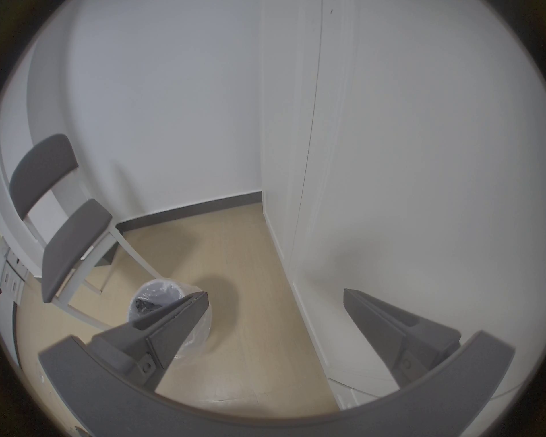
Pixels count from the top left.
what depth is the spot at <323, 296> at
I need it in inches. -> 11.4 in
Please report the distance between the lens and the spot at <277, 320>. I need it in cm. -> 52.4 cm
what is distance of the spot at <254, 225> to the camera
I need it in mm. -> 905 mm
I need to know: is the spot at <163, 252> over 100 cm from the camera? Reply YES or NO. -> NO
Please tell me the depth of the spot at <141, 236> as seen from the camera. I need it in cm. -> 80.6 cm
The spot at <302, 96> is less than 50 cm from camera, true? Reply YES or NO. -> YES
